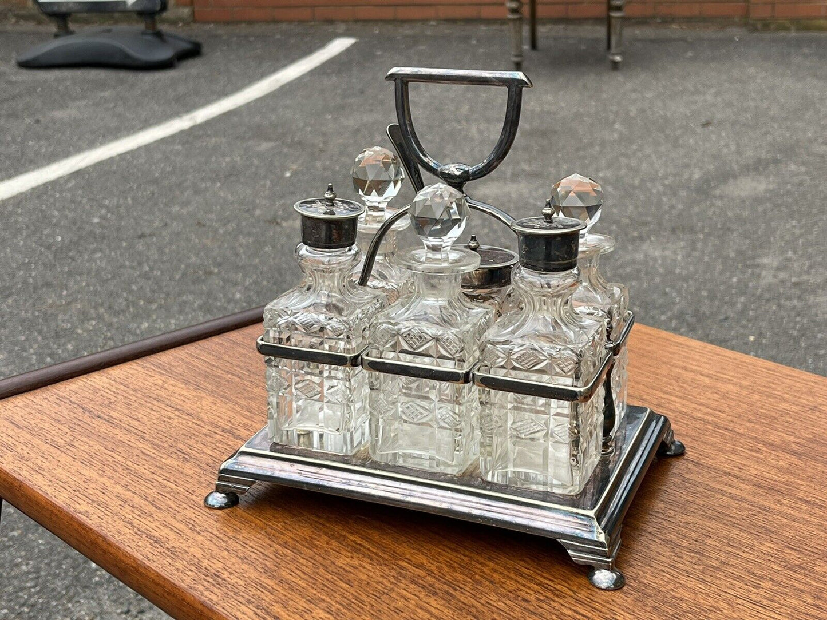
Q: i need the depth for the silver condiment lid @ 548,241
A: ~62.6 centimeters.
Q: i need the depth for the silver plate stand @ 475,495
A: ~65.7 centimeters.
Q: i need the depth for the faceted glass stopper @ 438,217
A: ~63.7 centimeters.
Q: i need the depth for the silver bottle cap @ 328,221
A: ~66.1 centimeters.
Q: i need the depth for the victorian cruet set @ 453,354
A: ~64.7 centimeters.
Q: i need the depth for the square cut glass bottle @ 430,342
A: ~64.9 centimeters.
